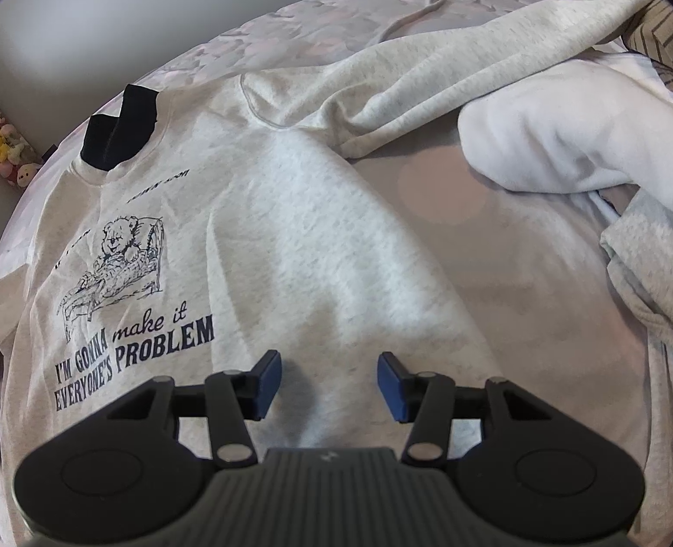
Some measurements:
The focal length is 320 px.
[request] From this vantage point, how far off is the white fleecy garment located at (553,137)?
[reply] approx. 0.149 m
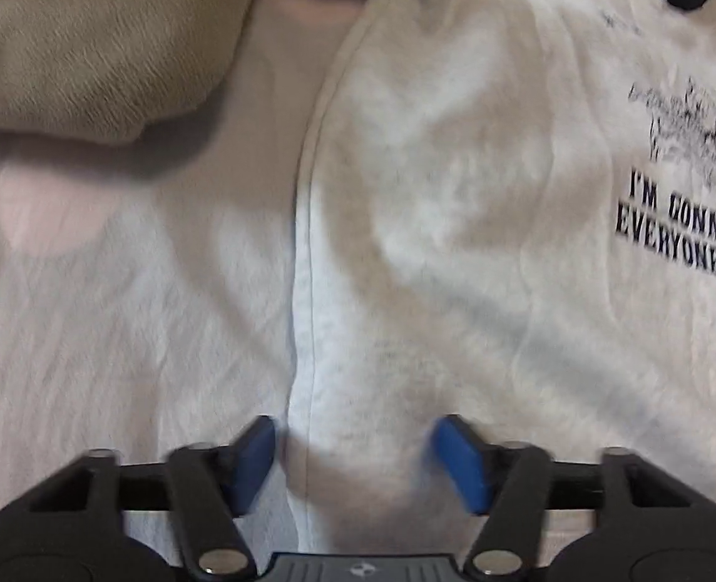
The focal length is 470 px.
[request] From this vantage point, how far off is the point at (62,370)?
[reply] approx. 0.139 m
